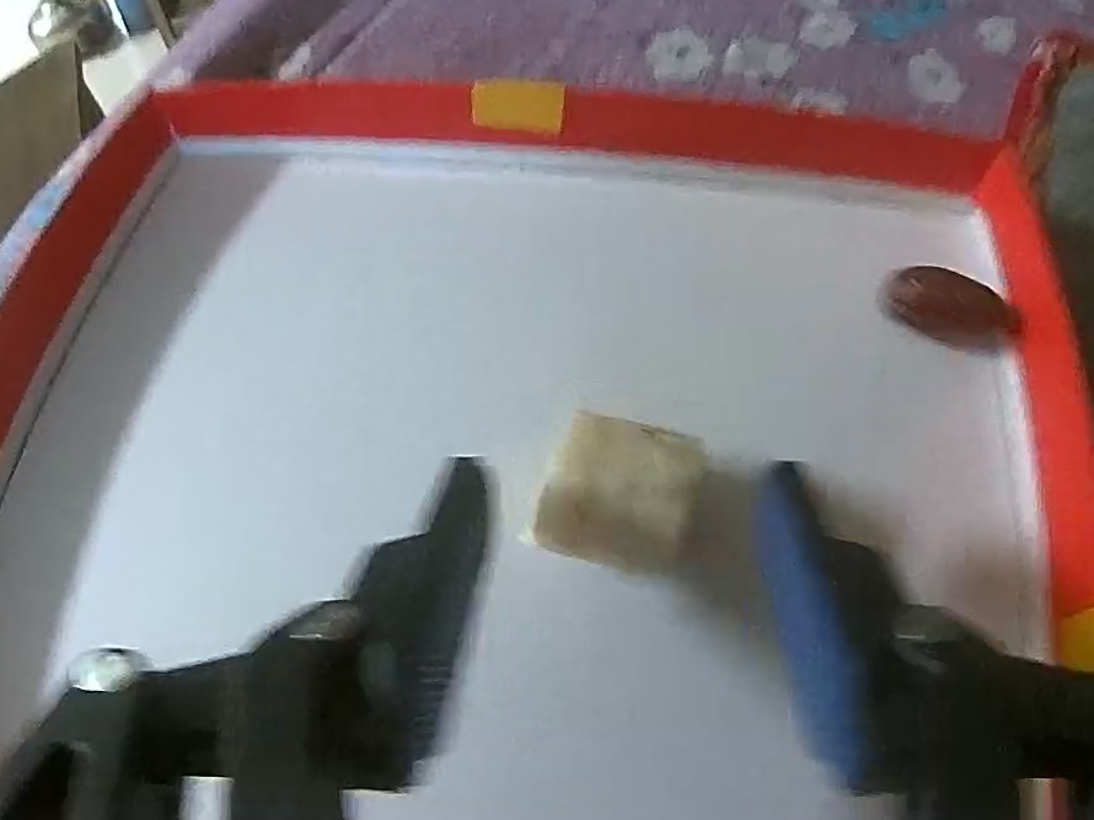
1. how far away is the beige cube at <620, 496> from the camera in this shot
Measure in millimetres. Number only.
127
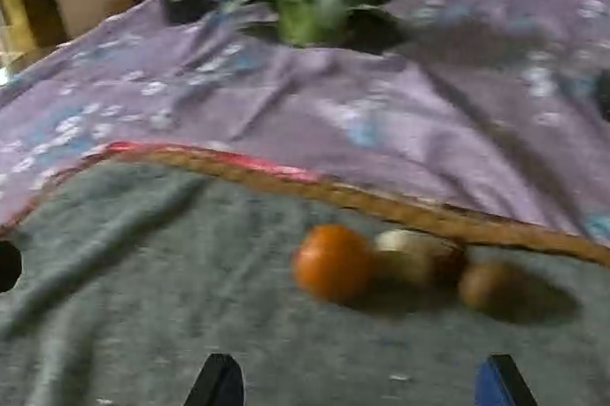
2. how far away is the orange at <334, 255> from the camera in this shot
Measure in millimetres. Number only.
239
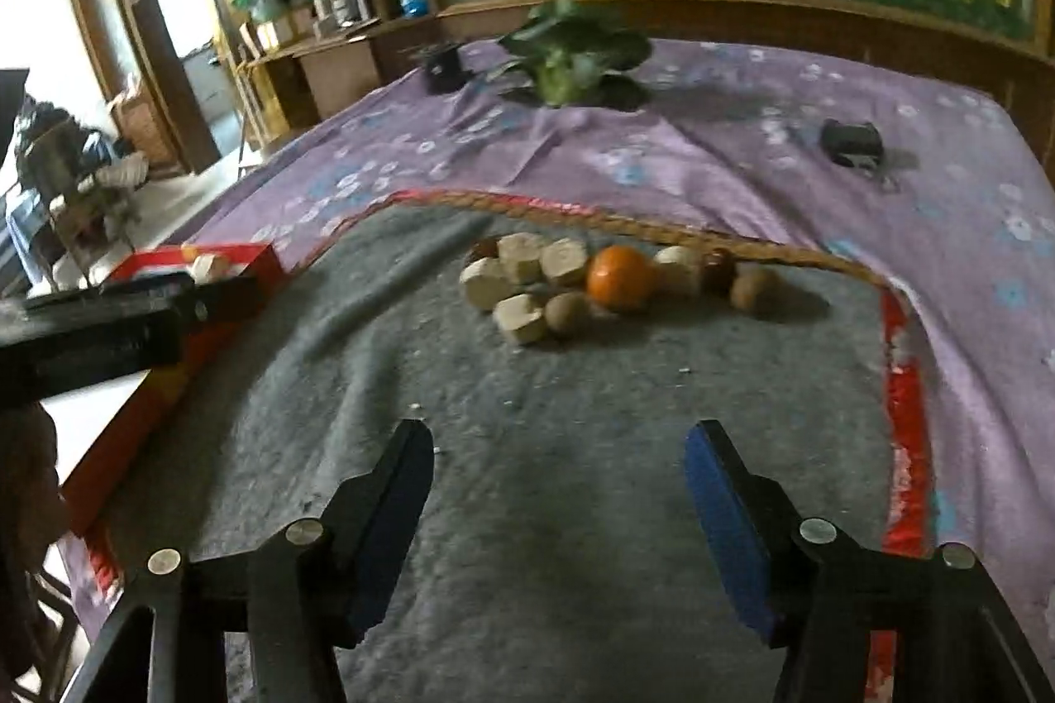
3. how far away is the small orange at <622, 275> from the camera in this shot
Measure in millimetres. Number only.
253
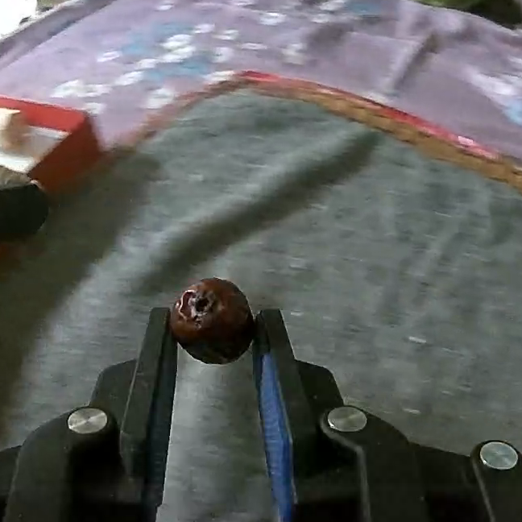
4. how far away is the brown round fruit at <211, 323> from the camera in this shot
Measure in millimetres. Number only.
106
